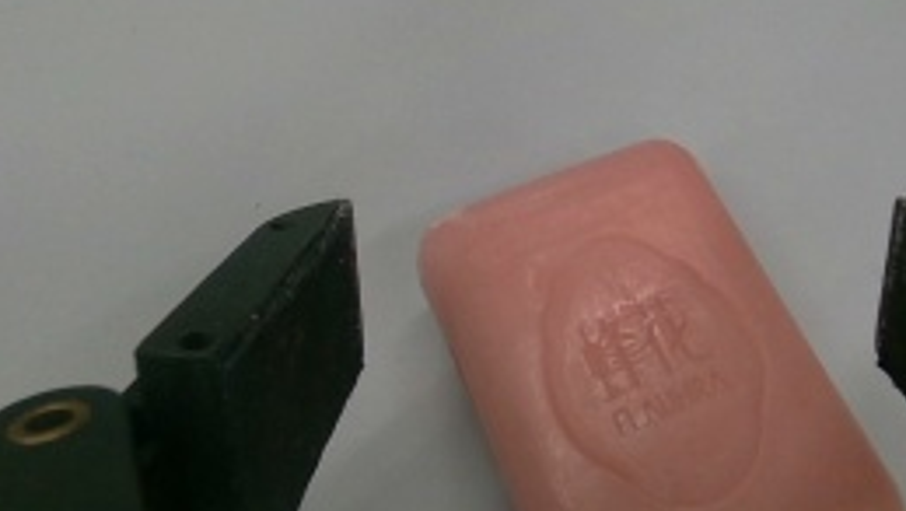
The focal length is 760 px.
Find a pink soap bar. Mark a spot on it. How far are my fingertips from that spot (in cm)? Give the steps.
Where the fingertips would meet: pixel (611, 246), depth ≈ 11.2 cm
Pink soap bar: pixel (704, 495), depth ≈ 10.5 cm
Forward = object depth - fingertip depth = 10.5 - 11.2 = -0.7 cm
Right of the fingertips ≈ 1.2 cm
Down from the fingertips ≈ 3.4 cm
Straight-line distance = sqrt(forward^2 + right^2 + down^2) = sqrt((-0.7)^2 + 1.2^2 + 3.4^2) = 3.7 cm
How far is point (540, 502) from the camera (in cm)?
10.6
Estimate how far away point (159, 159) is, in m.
0.161
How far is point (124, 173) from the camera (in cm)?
15.9
